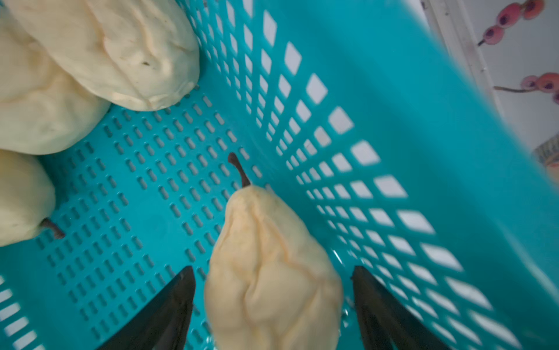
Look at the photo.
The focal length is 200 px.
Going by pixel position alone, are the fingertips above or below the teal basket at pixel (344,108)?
below

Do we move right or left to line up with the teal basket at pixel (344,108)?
right

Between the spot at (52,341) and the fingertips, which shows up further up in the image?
the fingertips

